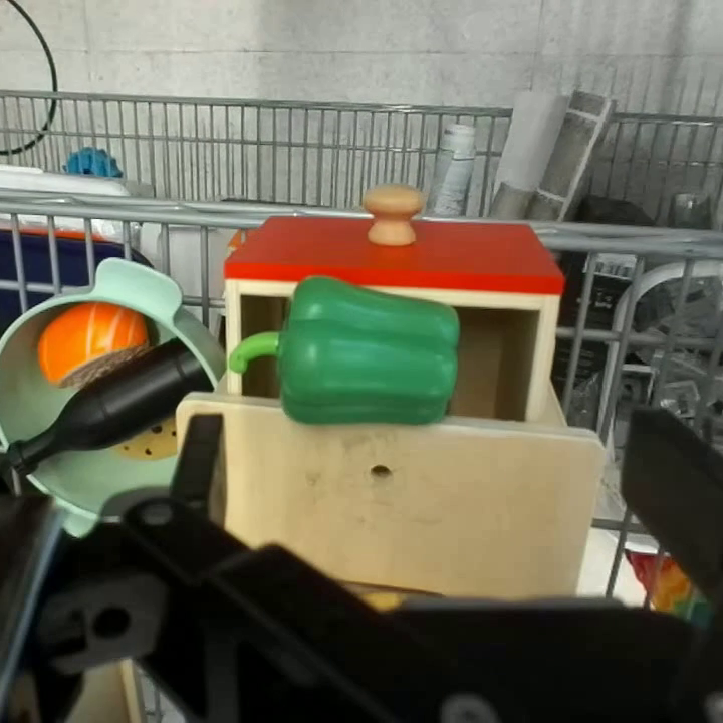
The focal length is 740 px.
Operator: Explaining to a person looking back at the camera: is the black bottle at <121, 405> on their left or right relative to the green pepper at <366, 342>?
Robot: Right
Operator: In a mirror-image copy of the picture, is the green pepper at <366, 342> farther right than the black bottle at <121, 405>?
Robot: No
